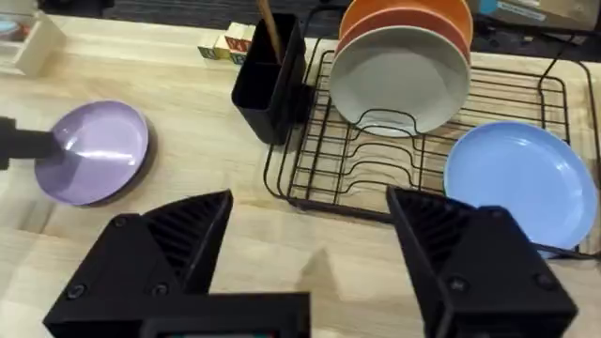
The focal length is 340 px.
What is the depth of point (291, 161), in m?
0.52
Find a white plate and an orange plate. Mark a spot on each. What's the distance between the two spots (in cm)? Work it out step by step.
White plate: pixel (399, 76), depth ≈ 45.1 cm
Orange plate: pixel (404, 14), depth ≈ 39.1 cm
Gap in the image plane ≈ 5.7 cm
Depth gap = 45.1 - 39.1 = 6.0 cm
Distance = √(gap in the image plane² + depth gap²) = √(5.7² + 6.0²) = 8.3 cm
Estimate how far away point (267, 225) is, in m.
0.48
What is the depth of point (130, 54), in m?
0.62
